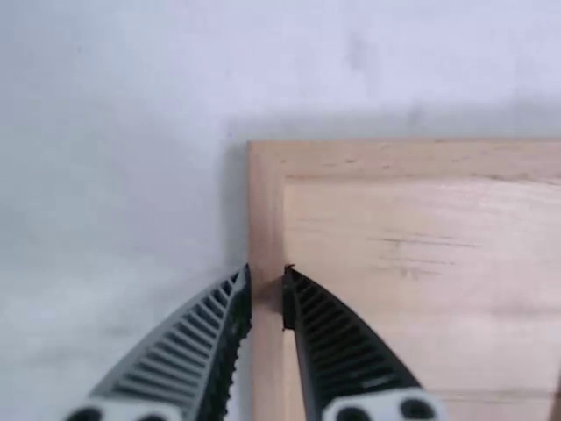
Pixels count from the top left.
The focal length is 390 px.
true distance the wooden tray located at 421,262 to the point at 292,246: 1.7 inches
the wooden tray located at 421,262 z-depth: 5.0 inches
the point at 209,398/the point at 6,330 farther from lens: the point at 6,330
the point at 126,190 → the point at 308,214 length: 2.1 inches
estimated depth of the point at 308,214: 4.8 inches
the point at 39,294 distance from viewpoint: 4.7 inches
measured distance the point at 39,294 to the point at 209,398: 2.8 inches
